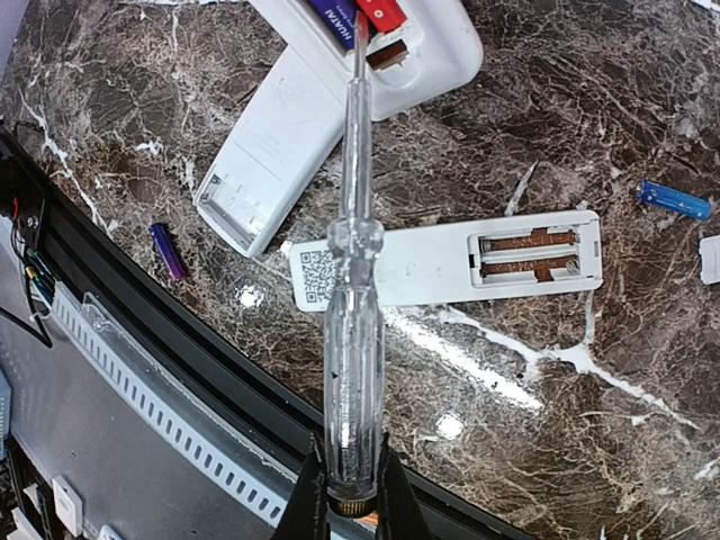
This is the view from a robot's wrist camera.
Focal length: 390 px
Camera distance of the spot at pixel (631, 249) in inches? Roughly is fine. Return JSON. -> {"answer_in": 6}
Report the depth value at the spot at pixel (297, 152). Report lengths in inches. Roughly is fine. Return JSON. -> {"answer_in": 7}
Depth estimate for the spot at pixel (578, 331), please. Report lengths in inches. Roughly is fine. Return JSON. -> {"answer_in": 7}
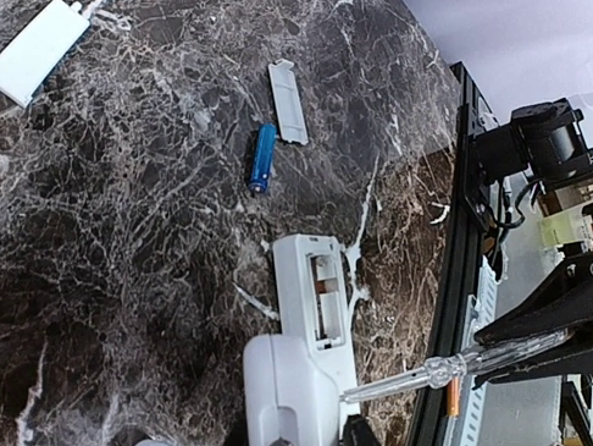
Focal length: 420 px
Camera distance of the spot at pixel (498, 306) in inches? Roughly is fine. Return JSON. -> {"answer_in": 18}
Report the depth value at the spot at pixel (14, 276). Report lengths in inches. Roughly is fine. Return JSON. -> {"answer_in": 5}
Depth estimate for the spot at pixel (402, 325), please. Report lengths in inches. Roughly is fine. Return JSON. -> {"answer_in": 12}
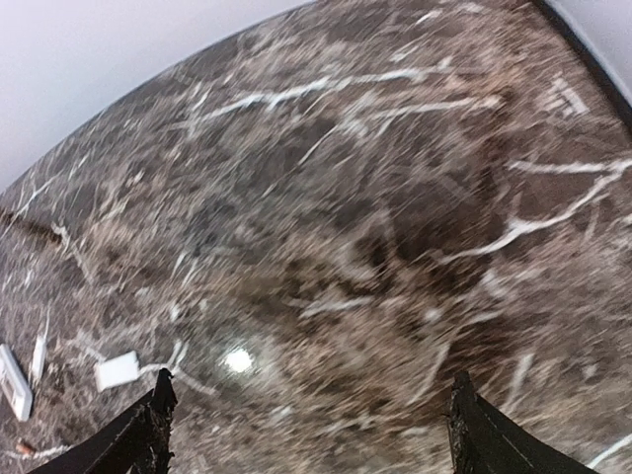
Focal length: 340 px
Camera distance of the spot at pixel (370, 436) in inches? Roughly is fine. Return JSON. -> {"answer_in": 7}
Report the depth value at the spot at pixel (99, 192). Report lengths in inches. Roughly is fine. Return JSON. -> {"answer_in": 14}
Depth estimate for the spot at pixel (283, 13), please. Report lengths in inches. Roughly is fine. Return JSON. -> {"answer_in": 14}
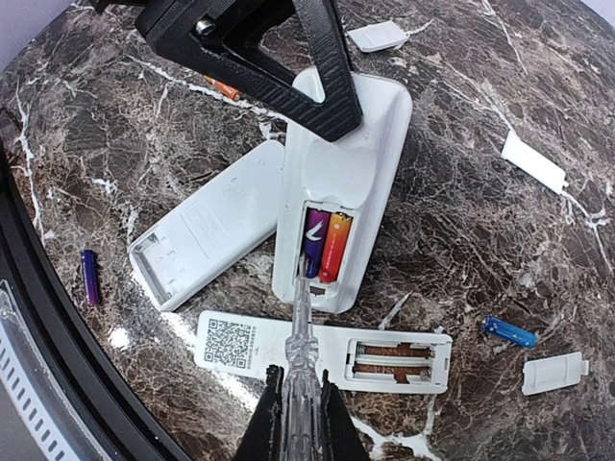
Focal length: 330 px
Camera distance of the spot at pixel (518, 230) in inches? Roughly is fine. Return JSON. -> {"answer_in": 8}
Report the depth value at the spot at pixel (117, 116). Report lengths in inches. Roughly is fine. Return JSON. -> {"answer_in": 10}
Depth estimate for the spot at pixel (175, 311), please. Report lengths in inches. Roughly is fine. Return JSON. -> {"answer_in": 8}
